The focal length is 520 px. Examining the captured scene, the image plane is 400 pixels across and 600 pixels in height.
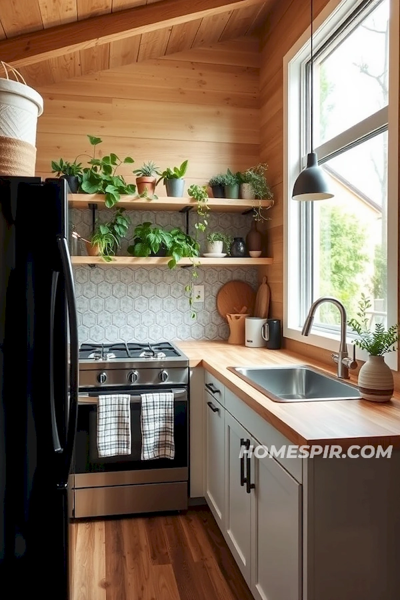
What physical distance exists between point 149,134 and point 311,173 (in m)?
1.61

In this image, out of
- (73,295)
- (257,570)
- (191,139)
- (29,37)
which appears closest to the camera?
(73,295)

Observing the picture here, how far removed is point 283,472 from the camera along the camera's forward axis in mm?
1601

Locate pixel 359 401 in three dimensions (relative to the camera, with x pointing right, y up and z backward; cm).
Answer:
(56, -36, -184)

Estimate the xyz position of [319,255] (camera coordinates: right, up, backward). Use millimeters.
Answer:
(665, 251, -2898)

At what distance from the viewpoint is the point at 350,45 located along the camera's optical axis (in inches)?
98.1

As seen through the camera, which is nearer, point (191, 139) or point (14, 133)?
point (14, 133)

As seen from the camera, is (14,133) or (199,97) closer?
(14,133)

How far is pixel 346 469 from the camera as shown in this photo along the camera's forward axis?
1.44 meters

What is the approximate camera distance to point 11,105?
70.4 inches

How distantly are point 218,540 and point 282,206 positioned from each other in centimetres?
190

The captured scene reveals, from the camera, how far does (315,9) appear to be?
2.64m

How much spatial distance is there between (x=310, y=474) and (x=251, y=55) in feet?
9.92

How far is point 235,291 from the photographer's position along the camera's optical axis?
3.55m

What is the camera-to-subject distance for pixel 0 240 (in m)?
1.61

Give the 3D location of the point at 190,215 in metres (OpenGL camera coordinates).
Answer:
(-0.06, 0.57, -3.49)

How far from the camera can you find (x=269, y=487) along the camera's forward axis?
1.74m

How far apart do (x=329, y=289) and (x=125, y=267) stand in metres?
1.36

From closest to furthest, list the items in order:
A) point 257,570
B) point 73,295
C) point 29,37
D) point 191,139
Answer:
point 73,295, point 257,570, point 29,37, point 191,139

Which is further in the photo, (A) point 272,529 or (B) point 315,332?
(B) point 315,332

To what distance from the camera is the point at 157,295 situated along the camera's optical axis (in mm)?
3453

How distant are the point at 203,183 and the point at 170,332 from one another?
1019 millimetres

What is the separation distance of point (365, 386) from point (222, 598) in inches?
41.4
